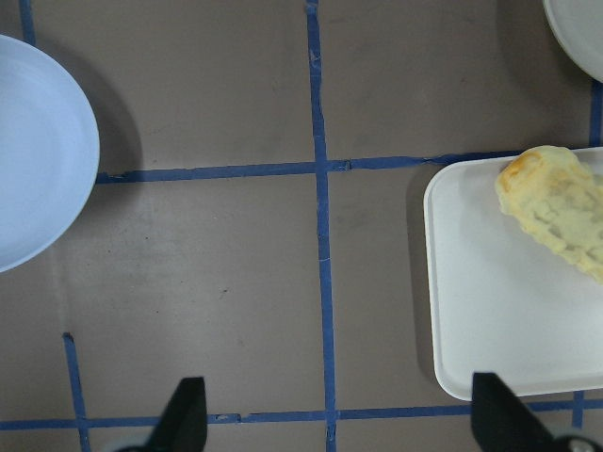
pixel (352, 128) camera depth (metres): 0.38
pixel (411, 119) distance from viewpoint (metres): 0.38
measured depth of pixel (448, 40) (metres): 0.37
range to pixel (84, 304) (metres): 0.41
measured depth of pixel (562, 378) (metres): 0.41
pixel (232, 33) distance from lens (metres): 0.37
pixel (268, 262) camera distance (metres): 0.40
